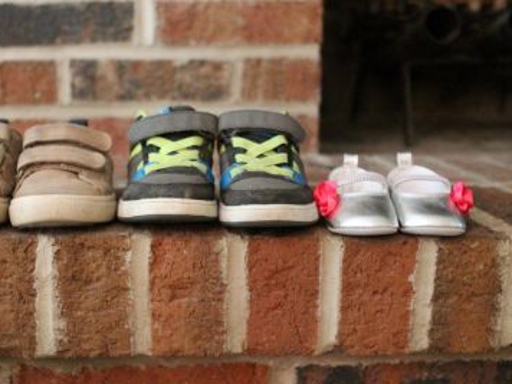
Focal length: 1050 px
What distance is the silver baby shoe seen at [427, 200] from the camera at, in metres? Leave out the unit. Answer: 0.794
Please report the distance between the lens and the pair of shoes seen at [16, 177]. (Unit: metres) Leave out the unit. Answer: 0.842
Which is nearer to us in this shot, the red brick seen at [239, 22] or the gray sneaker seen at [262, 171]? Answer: gray sneaker
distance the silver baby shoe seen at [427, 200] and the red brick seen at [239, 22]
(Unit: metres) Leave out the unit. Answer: 0.360
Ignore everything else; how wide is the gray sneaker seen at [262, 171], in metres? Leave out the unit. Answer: 0.064
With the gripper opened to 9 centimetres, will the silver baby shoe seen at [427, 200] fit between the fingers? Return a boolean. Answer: true
